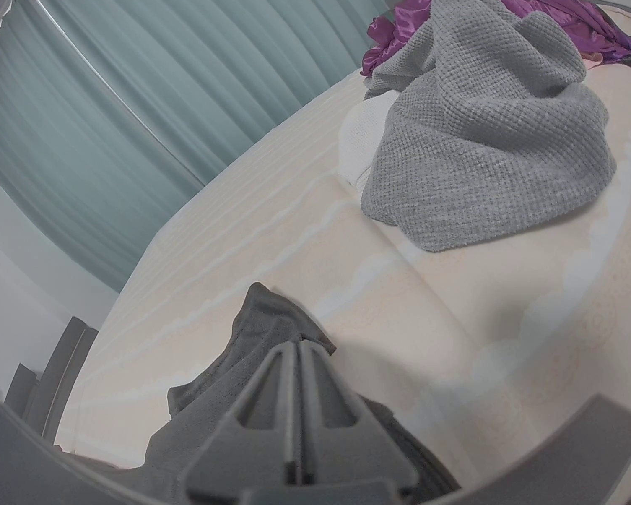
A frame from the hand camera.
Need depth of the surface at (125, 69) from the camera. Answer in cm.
67.5 cm

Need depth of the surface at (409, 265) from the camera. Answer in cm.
12.2 cm

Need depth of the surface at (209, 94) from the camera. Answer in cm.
90.2 cm

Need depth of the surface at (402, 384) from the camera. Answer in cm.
8.7 cm

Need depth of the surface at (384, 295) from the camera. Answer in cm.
11.9 cm

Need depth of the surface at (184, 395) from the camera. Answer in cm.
12.5 cm

